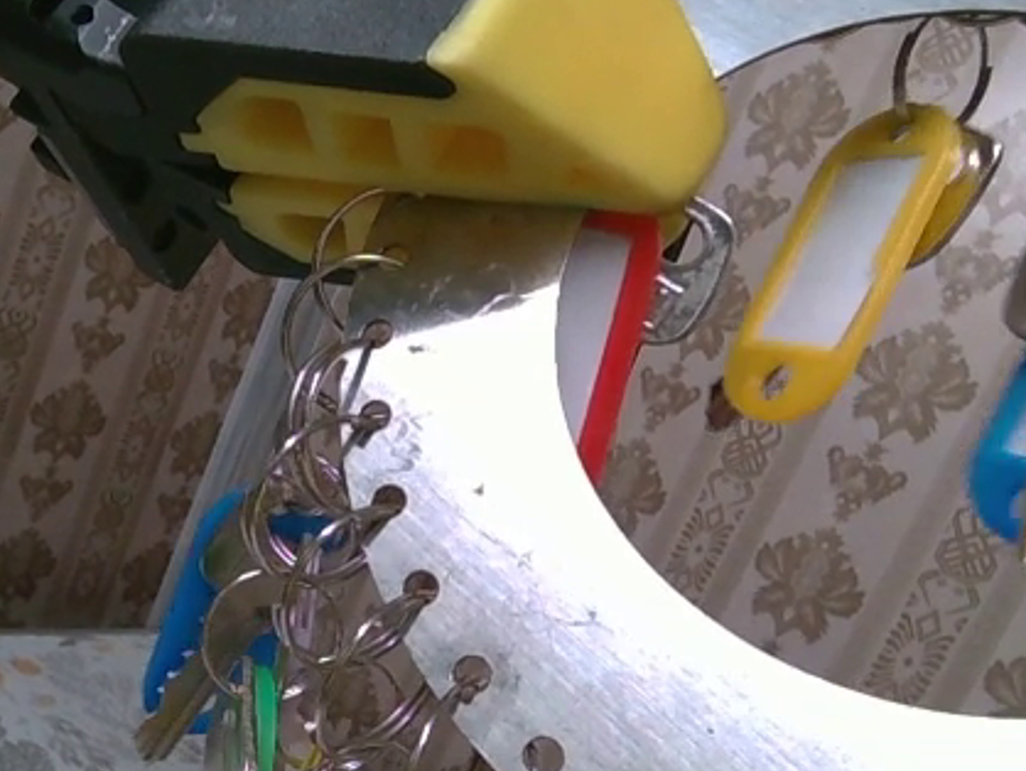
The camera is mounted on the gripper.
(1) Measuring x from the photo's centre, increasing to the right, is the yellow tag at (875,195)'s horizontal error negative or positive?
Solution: positive
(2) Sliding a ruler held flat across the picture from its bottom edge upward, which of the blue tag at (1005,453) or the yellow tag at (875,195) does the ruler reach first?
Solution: the blue tag
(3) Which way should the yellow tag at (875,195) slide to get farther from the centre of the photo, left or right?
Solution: right
